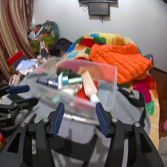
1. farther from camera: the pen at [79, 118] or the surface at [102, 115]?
The pen at [79, 118]
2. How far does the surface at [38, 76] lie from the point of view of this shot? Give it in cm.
24.9 centimetres
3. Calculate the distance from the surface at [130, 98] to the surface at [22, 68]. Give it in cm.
99.0 centimetres
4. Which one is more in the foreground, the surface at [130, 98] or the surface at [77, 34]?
The surface at [130, 98]
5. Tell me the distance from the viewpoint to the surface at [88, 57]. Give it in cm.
63.1 centimetres
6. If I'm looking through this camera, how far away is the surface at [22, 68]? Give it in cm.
70.0 centimetres
